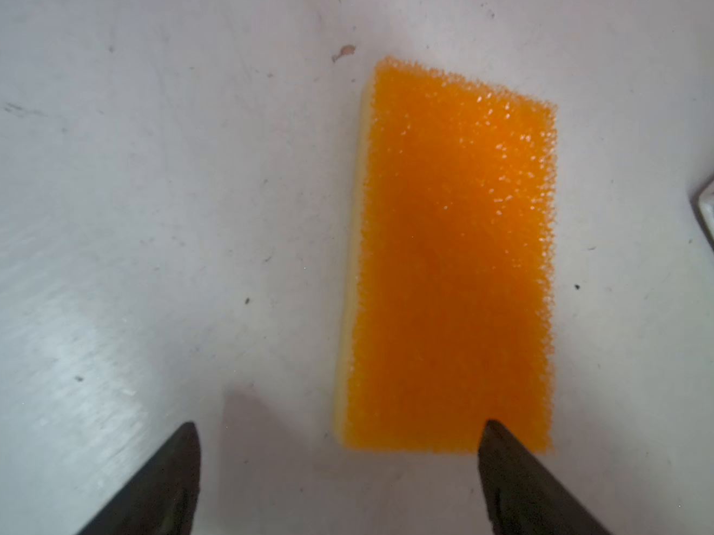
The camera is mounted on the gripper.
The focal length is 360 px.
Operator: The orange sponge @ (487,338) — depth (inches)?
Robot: Roughly 5.0 inches.
